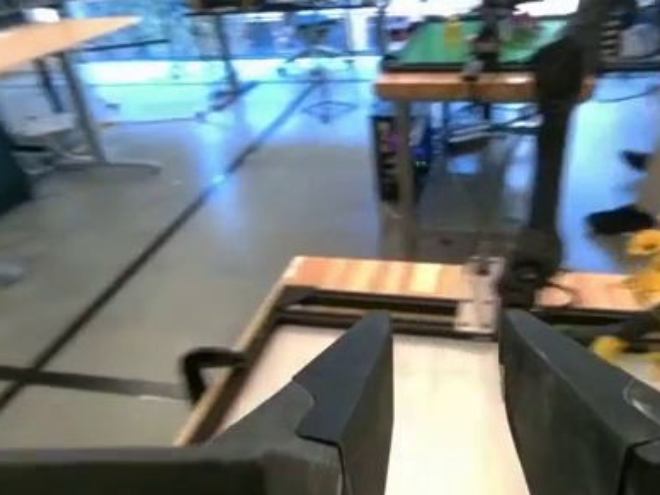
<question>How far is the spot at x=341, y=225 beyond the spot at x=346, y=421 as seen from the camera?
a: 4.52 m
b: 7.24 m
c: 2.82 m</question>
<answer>c</answer>
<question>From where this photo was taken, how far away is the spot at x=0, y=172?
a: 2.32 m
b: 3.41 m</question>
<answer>b</answer>
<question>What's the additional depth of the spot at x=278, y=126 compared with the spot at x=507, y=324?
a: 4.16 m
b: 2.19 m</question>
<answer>a</answer>
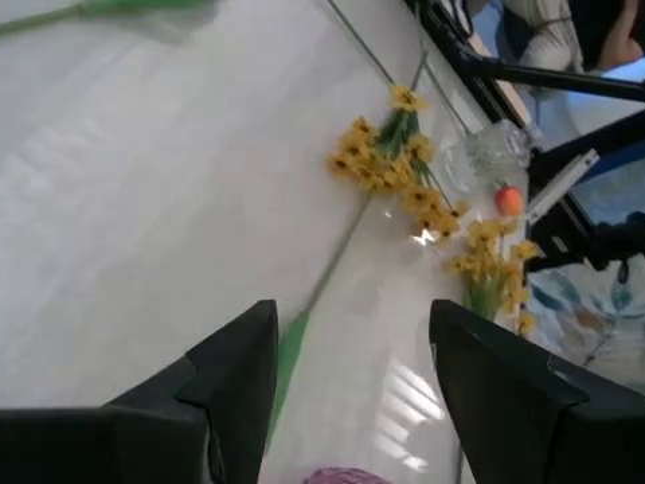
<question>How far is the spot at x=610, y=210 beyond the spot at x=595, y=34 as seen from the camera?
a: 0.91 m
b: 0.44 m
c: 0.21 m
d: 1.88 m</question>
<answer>b</answer>
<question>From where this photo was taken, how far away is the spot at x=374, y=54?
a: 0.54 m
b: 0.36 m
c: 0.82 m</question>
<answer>a</answer>
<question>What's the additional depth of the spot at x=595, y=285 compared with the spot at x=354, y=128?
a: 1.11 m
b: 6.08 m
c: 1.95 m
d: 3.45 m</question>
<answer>c</answer>
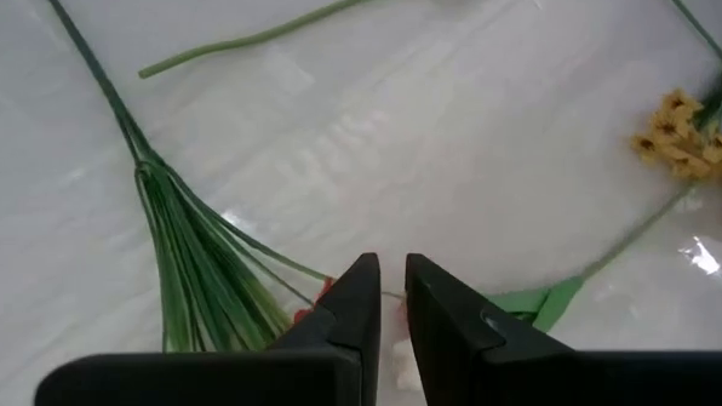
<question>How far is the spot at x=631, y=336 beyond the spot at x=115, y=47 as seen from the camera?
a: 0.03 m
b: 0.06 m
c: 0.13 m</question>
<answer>b</answer>
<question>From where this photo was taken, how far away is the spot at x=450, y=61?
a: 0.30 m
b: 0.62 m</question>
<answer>a</answer>
